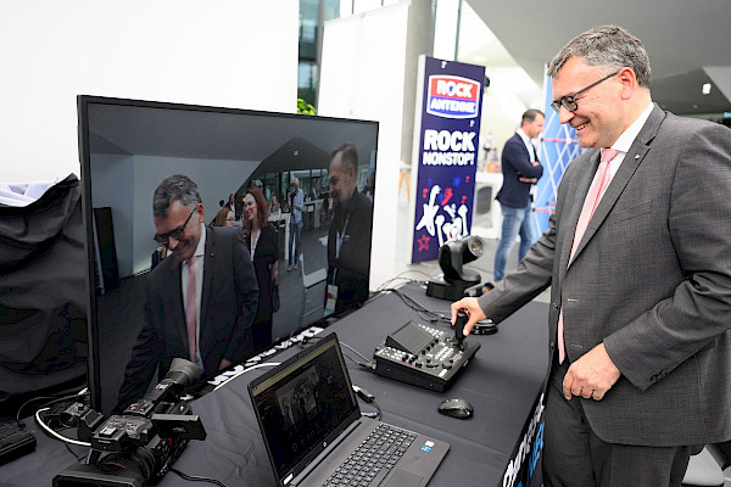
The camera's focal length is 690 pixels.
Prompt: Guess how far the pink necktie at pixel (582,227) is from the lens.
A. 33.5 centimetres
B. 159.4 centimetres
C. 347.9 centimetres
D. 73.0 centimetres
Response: B

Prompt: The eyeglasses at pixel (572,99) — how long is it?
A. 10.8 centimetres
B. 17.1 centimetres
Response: B

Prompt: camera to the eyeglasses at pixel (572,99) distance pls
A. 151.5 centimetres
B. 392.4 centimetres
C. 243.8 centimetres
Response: A

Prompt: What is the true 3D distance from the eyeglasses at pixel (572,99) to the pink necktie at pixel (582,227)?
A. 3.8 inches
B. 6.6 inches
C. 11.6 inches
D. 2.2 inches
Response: C

